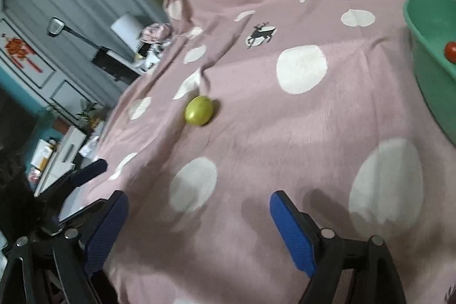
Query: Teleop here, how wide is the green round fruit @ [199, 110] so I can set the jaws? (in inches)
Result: 1.4 inches
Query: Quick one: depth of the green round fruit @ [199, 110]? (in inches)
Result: 9.9 inches
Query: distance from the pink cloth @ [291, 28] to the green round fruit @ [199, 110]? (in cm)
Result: 22.8 centimetres
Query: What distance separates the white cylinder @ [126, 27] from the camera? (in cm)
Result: 100.9 centimetres
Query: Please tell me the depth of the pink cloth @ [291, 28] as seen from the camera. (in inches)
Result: 11.0 inches
